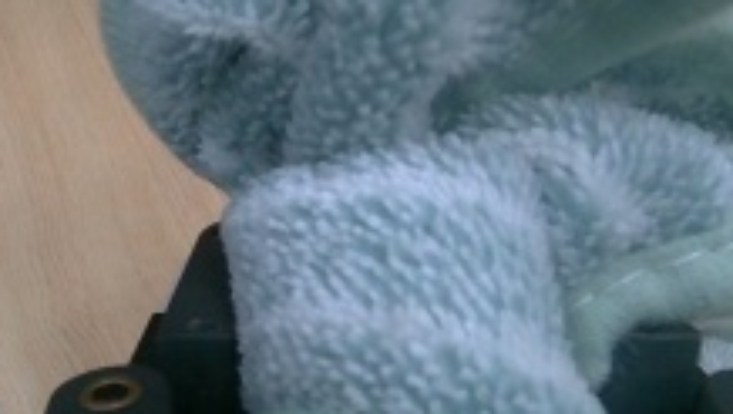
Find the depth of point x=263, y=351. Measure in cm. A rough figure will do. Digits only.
7
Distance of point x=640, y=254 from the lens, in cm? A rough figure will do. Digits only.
8
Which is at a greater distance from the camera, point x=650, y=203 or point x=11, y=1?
point x=11, y=1
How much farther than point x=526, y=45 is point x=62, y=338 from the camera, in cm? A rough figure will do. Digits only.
12
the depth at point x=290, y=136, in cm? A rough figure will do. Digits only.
8
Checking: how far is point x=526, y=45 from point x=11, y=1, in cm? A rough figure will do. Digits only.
23
